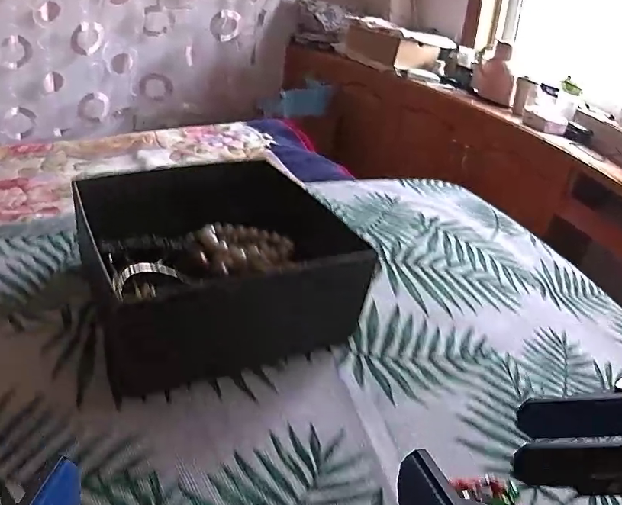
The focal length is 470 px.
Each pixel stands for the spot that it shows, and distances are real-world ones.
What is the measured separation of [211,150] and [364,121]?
0.81 metres

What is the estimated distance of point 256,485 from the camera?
0.548ft

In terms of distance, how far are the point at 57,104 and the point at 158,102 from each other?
0.46m

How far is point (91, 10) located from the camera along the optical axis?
1.62 metres

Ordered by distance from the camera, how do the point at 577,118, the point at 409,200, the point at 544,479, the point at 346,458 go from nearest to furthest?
the point at 544,479 → the point at 346,458 → the point at 409,200 → the point at 577,118

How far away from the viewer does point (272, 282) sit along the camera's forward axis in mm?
197

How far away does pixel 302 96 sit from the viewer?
6.179 feet

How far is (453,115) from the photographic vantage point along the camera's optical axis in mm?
1520

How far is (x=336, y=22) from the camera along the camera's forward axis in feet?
6.49

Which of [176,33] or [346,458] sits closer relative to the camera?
[346,458]

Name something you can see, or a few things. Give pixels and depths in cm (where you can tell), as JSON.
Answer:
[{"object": "black open box", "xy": [234, 303], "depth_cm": 19.2}, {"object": "wooden sideboard", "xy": [509, 136], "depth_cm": 134.9}, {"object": "bracelet", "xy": [494, 494]}]

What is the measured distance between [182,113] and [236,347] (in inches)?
81.21

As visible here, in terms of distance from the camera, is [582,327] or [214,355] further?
[582,327]

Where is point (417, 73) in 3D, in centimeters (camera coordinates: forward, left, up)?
(170.4, -42.6, 70.0)

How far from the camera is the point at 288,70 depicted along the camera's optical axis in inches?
87.63

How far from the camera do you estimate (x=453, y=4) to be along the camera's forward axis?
1839 mm

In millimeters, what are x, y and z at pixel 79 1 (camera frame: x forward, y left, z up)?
(1572, 883, 1090)

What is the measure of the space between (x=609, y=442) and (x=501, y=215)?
1.218 ft
